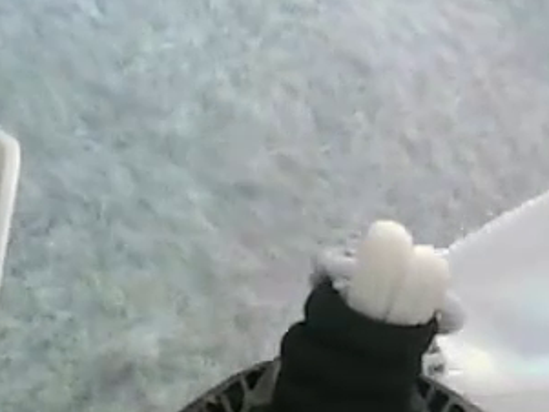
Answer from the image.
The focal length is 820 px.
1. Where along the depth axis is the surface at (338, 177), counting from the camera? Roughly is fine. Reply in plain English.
In camera coordinates, the surface at (338, 177) has a depth of 31 centimeters.
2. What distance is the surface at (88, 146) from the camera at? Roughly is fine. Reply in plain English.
The camera sees the surface at (88, 146) at a depth of 28 centimeters.
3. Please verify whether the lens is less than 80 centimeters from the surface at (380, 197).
yes
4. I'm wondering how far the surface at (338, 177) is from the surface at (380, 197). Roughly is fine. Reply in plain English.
The distance separating the surface at (380, 197) and the surface at (338, 177) is roughly 2 centimeters.
